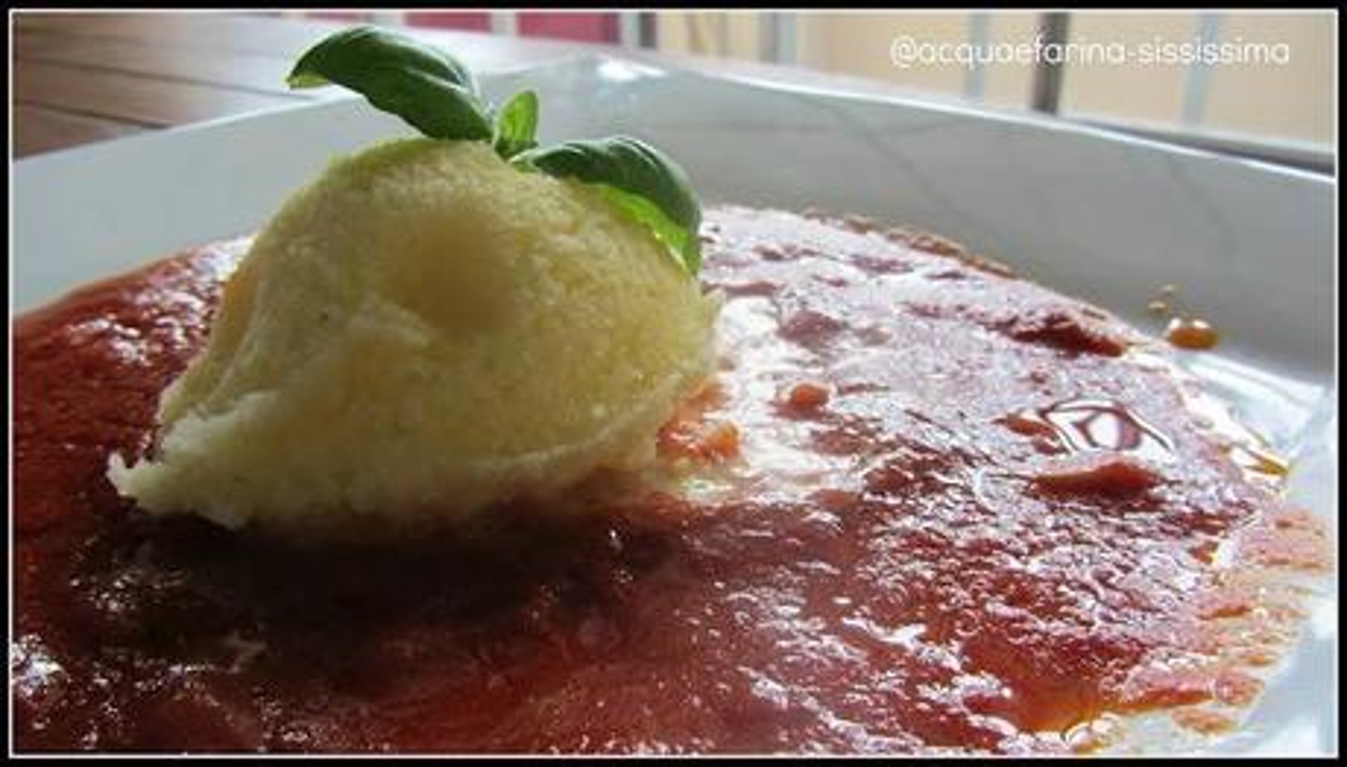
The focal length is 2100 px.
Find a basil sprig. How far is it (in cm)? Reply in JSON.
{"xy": [505, 130], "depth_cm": 25.0}
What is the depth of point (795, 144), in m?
0.344
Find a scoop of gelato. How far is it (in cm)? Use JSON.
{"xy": [426, 346], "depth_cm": 22.9}
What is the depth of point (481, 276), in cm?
23.3
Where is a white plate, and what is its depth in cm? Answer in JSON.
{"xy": [844, 165], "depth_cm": 33.6}
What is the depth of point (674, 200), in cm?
24.7
